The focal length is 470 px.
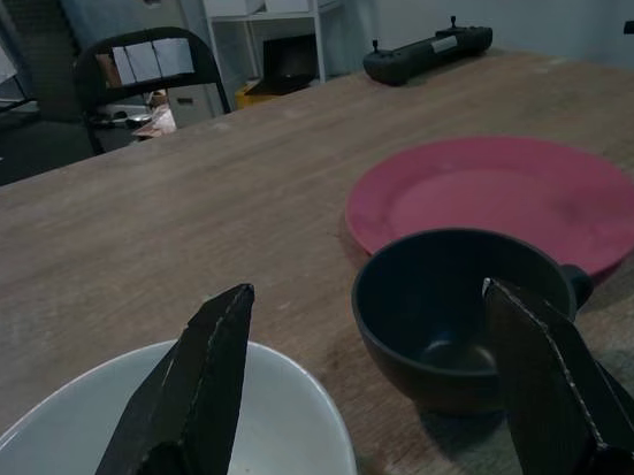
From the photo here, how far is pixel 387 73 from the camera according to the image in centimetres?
65.3

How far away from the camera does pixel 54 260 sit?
16.17 inches

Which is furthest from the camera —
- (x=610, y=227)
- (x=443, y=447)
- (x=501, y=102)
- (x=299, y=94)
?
(x=299, y=94)

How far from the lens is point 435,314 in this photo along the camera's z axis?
0.814 feet

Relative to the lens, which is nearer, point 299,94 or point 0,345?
point 0,345

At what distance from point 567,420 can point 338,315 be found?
0.229 m

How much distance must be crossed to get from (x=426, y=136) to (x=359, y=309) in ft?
1.148

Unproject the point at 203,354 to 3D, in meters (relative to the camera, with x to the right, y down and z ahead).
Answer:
(-0.019, 0.019, 0.079)

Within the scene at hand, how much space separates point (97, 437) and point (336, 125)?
44.1cm

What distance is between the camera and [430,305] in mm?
248

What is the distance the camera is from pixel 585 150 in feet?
1.403

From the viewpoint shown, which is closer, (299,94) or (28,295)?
(28,295)

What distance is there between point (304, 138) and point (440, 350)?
1.206 feet

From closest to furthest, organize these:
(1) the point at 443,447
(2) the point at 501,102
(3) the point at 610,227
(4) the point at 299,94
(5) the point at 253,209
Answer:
(1) the point at 443,447
(3) the point at 610,227
(5) the point at 253,209
(2) the point at 501,102
(4) the point at 299,94

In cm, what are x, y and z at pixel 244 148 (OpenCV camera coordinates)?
(-8.5, -10.5, 55.6)

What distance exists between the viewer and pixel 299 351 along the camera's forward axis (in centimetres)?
27.6

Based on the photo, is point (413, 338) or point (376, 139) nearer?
point (413, 338)

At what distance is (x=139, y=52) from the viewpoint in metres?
1.314

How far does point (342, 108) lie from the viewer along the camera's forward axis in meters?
0.620

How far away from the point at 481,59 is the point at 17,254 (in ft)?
2.154

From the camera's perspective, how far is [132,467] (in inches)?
2.40

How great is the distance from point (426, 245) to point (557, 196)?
0.592 ft

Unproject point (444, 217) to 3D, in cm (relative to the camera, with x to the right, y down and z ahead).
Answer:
(9.9, -1.6, 36.6)
